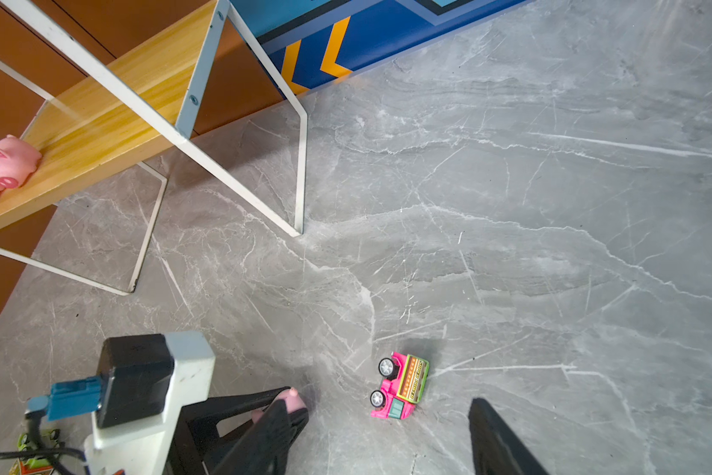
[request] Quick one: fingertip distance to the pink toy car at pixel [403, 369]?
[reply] 132 millimetres
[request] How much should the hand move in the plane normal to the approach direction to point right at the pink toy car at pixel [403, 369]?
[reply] right by 22 millimetres, down by 89 millimetres
